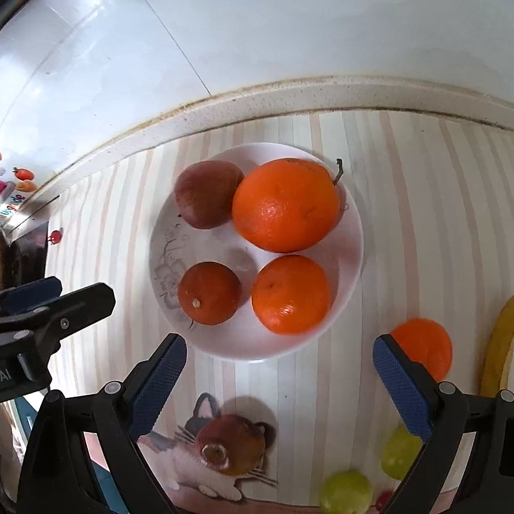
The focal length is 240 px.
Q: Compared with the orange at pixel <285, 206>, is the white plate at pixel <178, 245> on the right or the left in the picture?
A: Left.
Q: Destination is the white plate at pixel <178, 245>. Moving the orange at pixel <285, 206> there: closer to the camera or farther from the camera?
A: Farther.
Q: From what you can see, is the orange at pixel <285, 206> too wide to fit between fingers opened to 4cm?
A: Yes.
